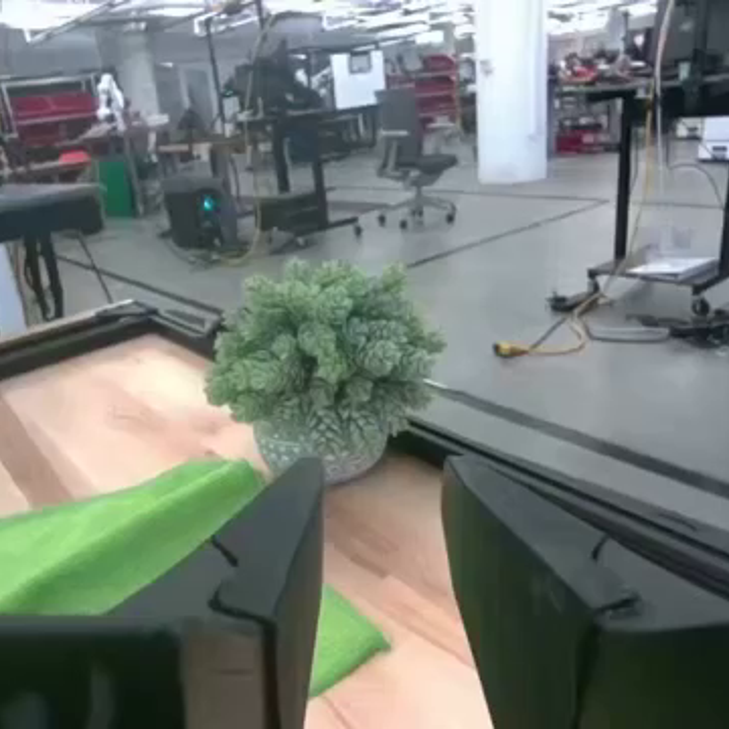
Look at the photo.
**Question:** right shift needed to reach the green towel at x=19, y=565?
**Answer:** nope

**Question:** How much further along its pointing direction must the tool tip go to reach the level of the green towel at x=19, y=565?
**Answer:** 21.1 cm

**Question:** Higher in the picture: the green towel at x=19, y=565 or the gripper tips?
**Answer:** the gripper tips

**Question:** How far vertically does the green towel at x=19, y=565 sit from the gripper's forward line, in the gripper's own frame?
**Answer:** 18.0 cm down

